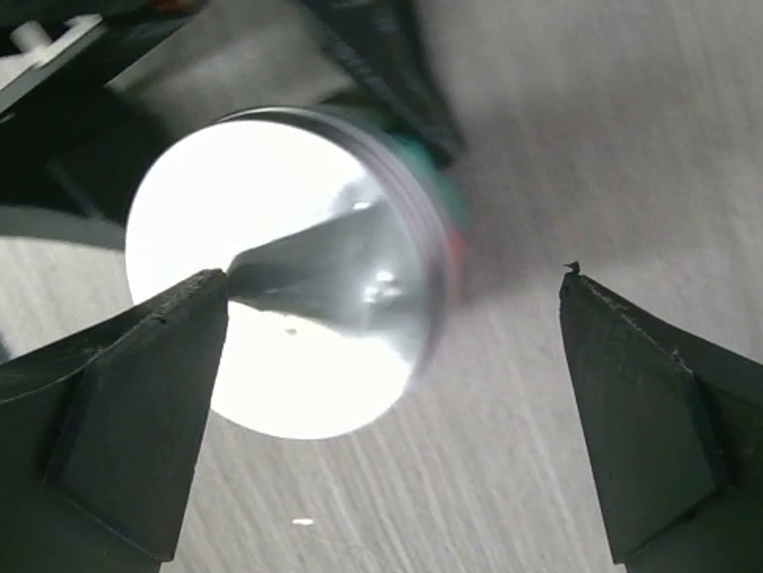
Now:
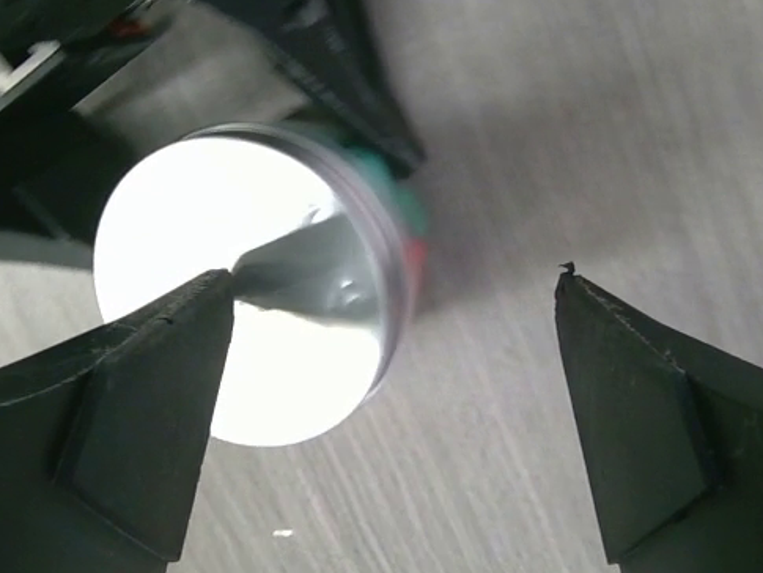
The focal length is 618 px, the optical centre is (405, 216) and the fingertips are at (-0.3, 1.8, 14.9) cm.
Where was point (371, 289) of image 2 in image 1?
[412, 282]
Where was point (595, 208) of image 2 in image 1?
[640, 206]
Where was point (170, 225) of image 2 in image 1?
[208, 210]
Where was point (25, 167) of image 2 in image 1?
[60, 144]
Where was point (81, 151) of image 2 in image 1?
[114, 129]
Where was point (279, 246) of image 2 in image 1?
[296, 240]
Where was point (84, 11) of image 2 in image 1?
out of view
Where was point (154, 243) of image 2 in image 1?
[192, 227]
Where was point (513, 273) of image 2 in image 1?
[551, 270]
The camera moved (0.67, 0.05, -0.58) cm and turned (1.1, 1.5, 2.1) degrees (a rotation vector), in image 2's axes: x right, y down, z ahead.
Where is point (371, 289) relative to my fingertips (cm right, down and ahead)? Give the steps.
Same point in image 1: (412, 282)
Lens distortion: small
Without the rotation = (412, 282) rotated by (-1.1, -1.5, -2.1) degrees = (398, 294)
Disparity in x = 398 - 371 = 27 px
Pixels from centre = 398 - 405 = -7 px
Depth = (focal length × move right - pixels from centre × move ahead) / disparity = (618 × 0.67 - (-7) × (-0.58)) / 27 = (414.06 - 4.06) / 27 = 410 / 27 = 15.2 cm
Right of the camera = (x - centre x) × depth / focal length = (371 - 405) × 15.2 / 618 = -0.8 cm
Down from the camera = (y - centre y) × depth / focal length = (289 - 216) × 15.2 / 618 = 1.8 cm
From the fingertips = (right, down, depth) - fingertips = (-0.8, 1.8, 15.2) - (-0.3, 1.8, 14.9) = (-0.5, 0.0, 0.3) cm
Is that point where the fingertips would close? yes
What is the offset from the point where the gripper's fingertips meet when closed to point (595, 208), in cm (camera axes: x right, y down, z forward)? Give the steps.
Same point in image 1: (640, 206)
Lens distortion: small
Without the rotation = (640, 206) rotated by (-1.1, -1.5, -2.1) degrees = (621, 210)
Disparity in x = 621 - 595 = 26 px
Pixels from centre = 621 - 405 = 216 px
Depth = (focal length × move right - pixels from centre × move ahead) / disparity = (618 × 0.67 - 216 × (-0.58)) / 26 = (414.06 - (-125.28)) / 26 = 539.34 / 26 = 20.7 cm
Right of the camera = (x - centre x) × depth / focal length = (595 - 405) × 20.7 / 618 = 6.4 cm
Down from the camera = (y - centre y) × depth / focal length = (208 - 216) × 20.7 / 618 = -0.3 cm
From the fingertips = (right, down, depth) - fingertips = (6.4, -0.3, 20.7) - (-0.3, 1.8, 14.9) = (6.7, -2.1, 5.8) cm
Is that point where the fingertips would close? no
